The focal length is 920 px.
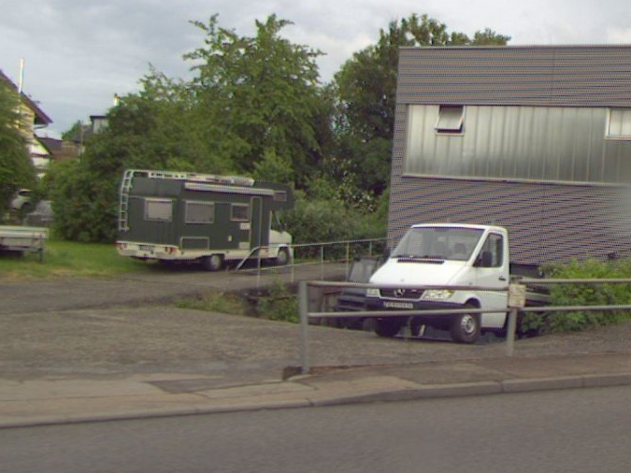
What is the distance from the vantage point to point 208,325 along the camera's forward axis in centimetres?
1500

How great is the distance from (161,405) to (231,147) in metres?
45.4

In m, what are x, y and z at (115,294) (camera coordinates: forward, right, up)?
(19.56, -4.01, -1.15)

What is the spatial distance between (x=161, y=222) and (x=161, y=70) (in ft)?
121

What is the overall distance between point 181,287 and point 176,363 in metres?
11.0

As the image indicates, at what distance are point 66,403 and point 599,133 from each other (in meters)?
24.4

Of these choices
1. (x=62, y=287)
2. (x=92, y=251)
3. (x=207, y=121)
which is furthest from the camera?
(x=207, y=121)

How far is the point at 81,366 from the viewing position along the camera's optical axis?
1061 centimetres

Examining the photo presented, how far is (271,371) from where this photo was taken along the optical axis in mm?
10022

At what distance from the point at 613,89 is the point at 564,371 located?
21.3m

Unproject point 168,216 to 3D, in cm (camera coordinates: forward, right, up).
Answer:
(2824, -426, 57)

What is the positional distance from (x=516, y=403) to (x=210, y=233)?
885 inches

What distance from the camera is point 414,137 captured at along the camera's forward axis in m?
32.3

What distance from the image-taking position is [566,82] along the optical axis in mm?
29408

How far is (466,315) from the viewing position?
15.6 metres

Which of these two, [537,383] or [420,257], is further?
[420,257]

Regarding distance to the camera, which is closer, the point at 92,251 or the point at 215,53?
the point at 92,251

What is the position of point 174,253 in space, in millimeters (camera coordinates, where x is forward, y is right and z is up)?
(28891, -4202, -513)

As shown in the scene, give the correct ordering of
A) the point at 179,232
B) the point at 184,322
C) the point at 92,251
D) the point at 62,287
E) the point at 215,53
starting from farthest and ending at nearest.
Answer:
the point at 215,53
the point at 92,251
the point at 179,232
the point at 62,287
the point at 184,322

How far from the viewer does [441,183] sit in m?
31.5

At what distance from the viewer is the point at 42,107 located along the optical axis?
63199mm

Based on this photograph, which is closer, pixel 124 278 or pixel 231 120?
pixel 124 278

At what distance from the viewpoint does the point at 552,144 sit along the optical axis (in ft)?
97.7
